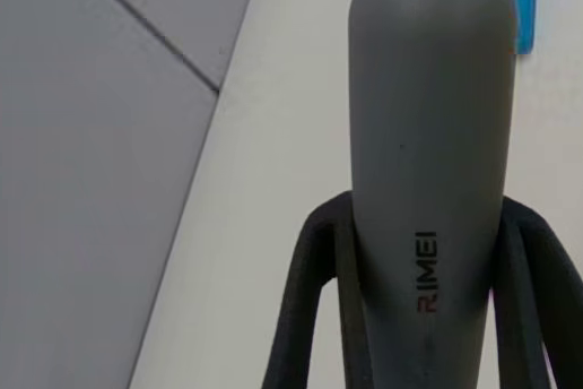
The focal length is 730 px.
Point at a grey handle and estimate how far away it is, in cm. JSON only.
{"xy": [432, 10], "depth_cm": 9.0}
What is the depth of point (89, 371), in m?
0.300
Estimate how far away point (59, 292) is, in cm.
28.5
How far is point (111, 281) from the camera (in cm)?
30.7
